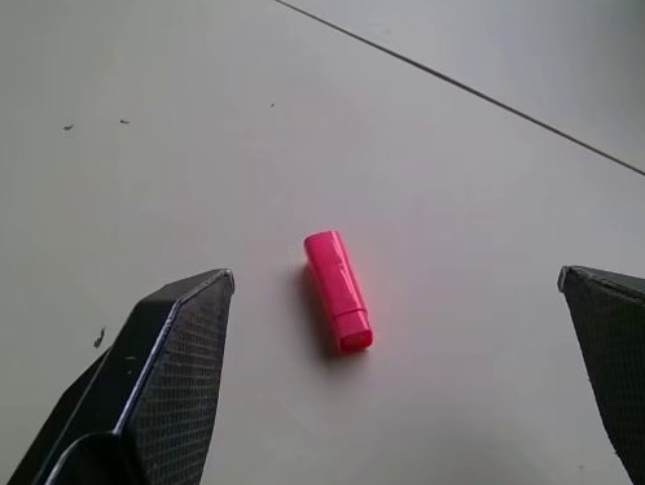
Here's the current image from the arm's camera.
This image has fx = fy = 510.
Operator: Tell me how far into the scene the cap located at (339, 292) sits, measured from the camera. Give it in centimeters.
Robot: That's 12.9 centimeters.
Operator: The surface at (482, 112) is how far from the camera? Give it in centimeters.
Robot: Somewhere near 18.6 centimeters.
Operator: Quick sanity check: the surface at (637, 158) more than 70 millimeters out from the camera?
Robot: yes
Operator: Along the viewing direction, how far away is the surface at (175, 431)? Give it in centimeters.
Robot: It's about 6.8 centimeters away.
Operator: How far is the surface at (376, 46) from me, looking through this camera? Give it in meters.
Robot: Estimated at 0.222 meters.
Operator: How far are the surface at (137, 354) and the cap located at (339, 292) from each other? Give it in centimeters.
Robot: Around 7.0 centimeters.
